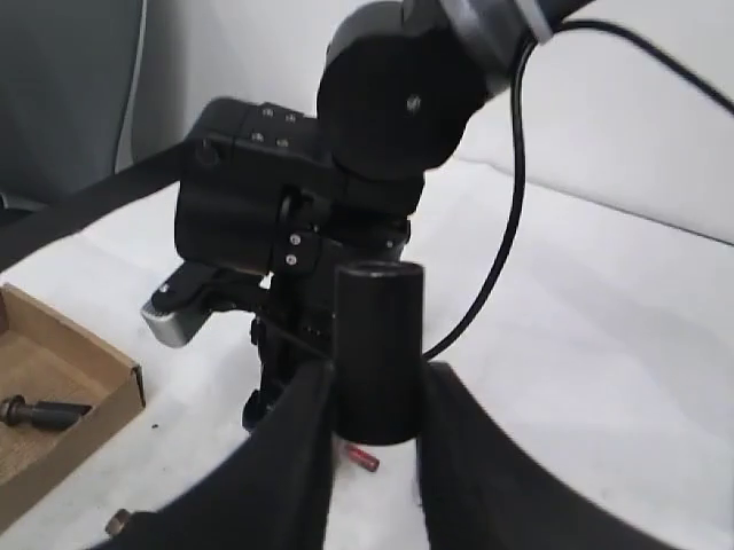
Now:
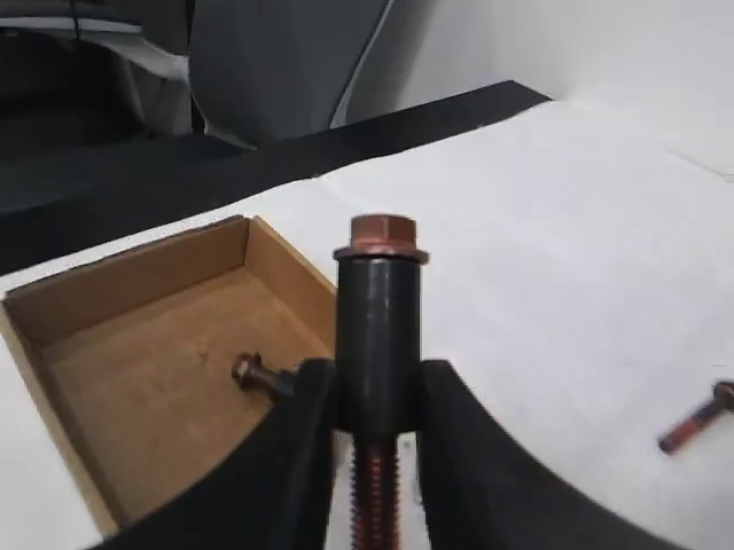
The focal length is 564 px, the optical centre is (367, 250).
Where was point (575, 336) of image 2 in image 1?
hidden
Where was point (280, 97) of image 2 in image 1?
[61, 157]
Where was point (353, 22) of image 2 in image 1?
[108, 78]
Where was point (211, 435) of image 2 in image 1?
out of view
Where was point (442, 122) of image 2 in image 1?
hidden
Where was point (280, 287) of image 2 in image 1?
[43, 337]
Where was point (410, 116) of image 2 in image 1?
[168, 157]
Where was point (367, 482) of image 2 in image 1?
moved
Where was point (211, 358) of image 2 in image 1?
out of view
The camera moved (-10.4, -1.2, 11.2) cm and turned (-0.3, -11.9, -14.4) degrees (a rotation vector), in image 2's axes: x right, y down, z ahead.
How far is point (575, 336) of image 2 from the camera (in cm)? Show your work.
In image 1: hidden, so can't triangulate
Estimated depth ~ 37.6 cm
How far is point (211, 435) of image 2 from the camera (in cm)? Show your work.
In image 1: out of view, so can't triangulate
Estimated depth ~ 28.3 cm
